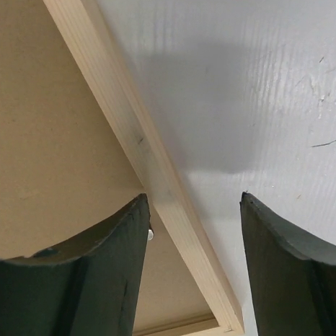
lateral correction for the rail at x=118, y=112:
left
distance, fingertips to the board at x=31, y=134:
9.9 cm
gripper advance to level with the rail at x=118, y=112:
2.3 cm
